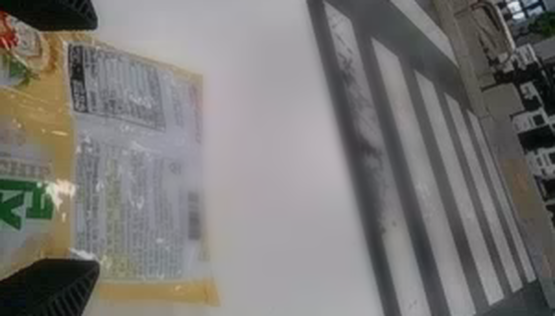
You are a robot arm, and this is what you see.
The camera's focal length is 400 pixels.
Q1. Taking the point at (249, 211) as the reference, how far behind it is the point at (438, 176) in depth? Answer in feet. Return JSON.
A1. {"answer_ft": 10.3}

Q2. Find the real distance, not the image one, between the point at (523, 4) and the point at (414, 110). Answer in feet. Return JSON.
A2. {"answer_ft": 40.2}

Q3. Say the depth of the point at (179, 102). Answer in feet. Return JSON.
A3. {"answer_ft": 1.0}

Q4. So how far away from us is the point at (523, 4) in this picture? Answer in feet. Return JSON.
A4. {"answer_ft": 42.7}

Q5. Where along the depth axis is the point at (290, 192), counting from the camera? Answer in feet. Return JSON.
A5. {"answer_ft": 1.5}

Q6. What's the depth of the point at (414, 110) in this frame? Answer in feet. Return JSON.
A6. {"answer_ft": 11.9}

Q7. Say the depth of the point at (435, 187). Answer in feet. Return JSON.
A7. {"answer_ft": 11.1}

